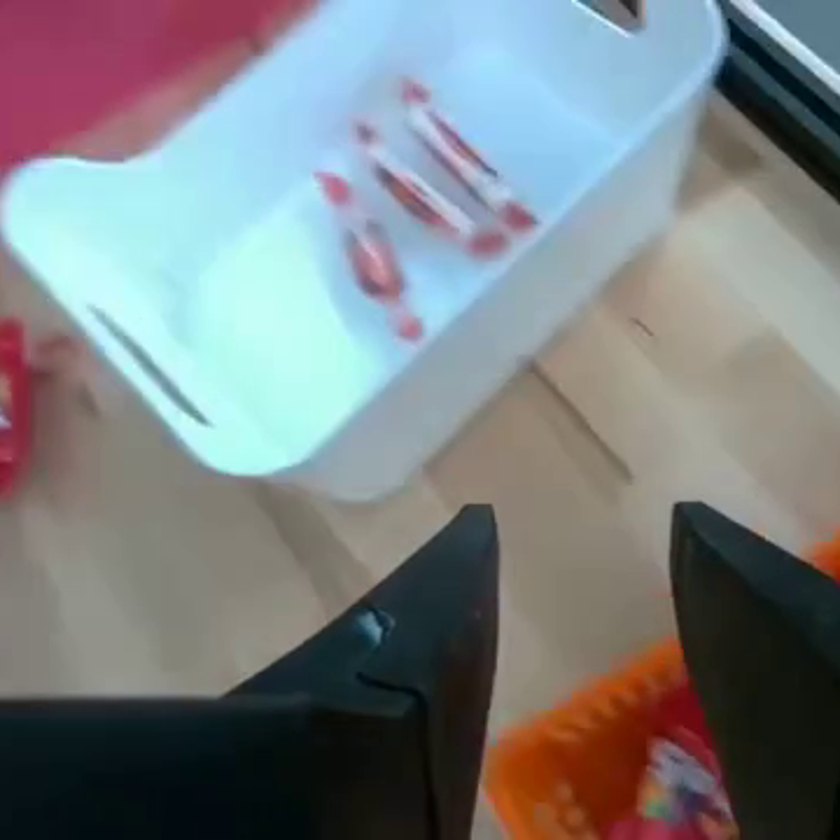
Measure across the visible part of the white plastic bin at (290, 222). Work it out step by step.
Real size ≈ 19.1 cm
Opposite edges: (119, 376), (726, 42)
Size in pixels = √((726 − 119)² + (376 − 42)²) = 693 px
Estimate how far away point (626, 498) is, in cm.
26.0
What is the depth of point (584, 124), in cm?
29.6
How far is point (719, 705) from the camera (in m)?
0.092
